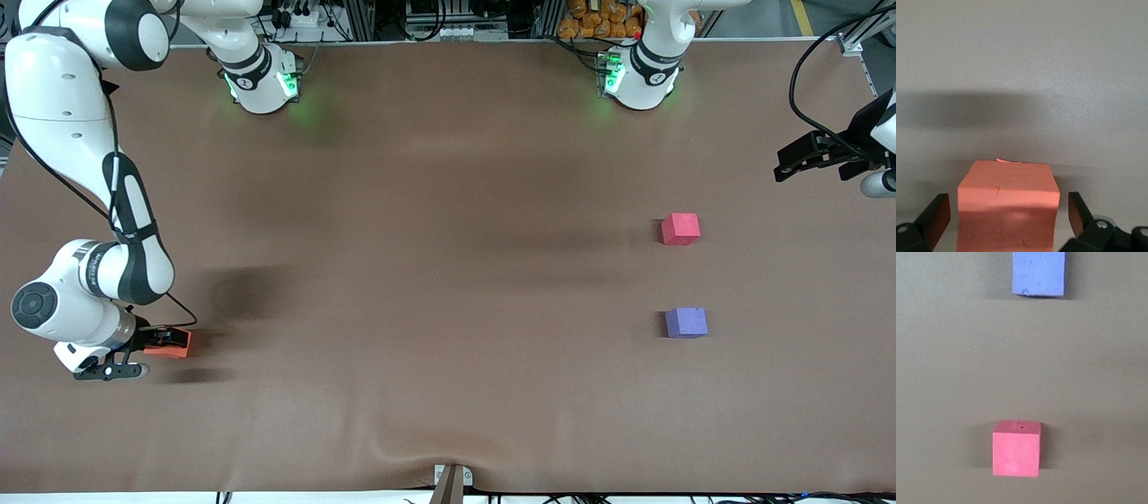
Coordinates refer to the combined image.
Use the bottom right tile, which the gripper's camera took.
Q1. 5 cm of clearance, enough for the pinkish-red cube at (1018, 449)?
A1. No.

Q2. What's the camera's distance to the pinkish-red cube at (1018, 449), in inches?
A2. 22.1 in.

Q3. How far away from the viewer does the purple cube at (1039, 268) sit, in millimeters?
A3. 511 mm.

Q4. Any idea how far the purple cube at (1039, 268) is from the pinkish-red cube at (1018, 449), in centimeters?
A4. 22.5 cm.

